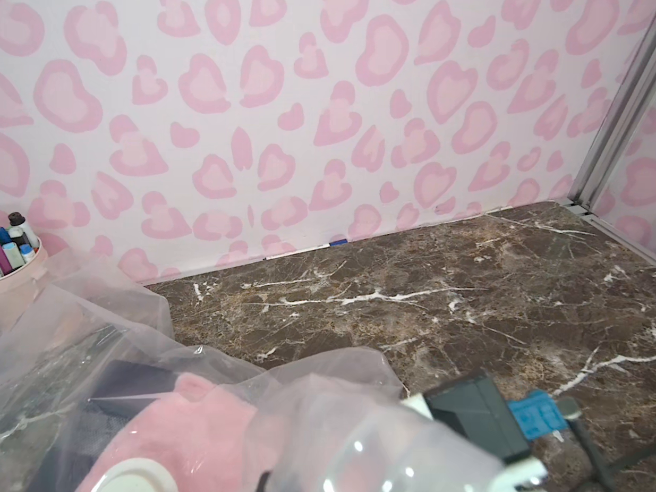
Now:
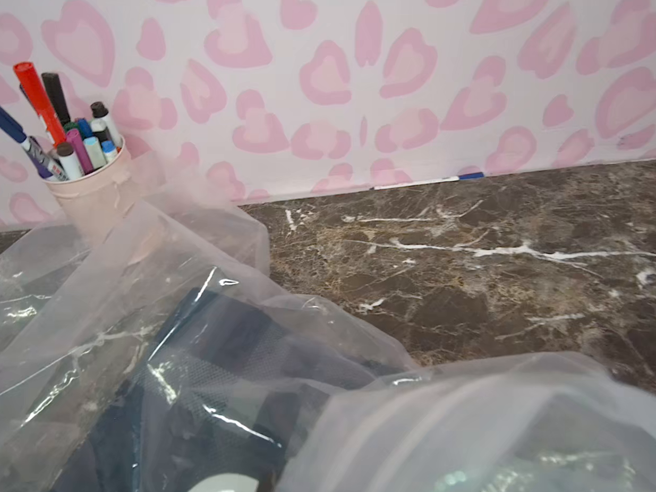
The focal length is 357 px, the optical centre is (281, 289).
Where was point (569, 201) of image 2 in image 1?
[405, 256]
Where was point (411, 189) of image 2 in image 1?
[294, 257]
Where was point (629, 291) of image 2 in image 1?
[444, 317]
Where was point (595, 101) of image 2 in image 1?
[411, 184]
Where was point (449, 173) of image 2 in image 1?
[323, 241]
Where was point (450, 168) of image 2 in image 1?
[323, 237]
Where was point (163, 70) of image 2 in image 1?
[74, 181]
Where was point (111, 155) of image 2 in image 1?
[29, 256]
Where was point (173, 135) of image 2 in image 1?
[88, 230]
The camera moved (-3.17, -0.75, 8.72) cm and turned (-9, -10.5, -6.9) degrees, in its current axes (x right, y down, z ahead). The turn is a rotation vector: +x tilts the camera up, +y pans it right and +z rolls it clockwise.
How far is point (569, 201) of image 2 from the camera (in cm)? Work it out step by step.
Same point in image 1: (405, 256)
Lens distortion: small
Without the rotation = (405, 256) rotated by (9, 10.5, 6.9) degrees = (496, 214)
Parallax in x = 496 - 569 = -73 px
Pixels from centre = 496 - 281 = 215 px
Depth = (focal length × move right - pixels from centre × move ahead) / parallax = (357 × (-3.17) - 215 × 8.72) / (-73) = (-1131.69 - 1874.8) / (-73) = -3006.49 / (-73) = 41.2 cm
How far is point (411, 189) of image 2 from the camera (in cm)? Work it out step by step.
Same point in image 1: (294, 257)
Lens distortion: small
Without the rotation = (294, 257) rotated by (9, 10.5, 6.9) degrees = (369, 204)
Parallax in x = 369 - 411 = -42 px
Pixels from centre = 369 - 281 = 88 px
Depth = (focal length × move right - pixels from centre × move ahead) / parallax = (357 × (-3.17) - 88 × 8.72) / (-42) = (-1131.69 - 767.36) / (-42) = -1899.05 / (-42) = 45.2 cm
